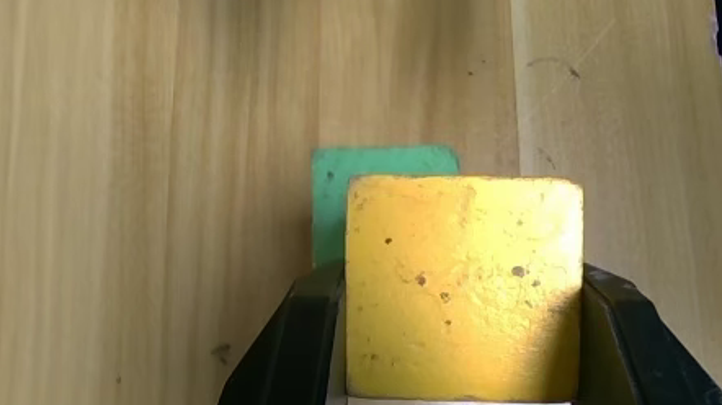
Query: Would the yellow block go between two walls 8 cm apart?
Result: yes
Query: Estimate the distance between the camera and the yellow block.
Result: 10.7 cm
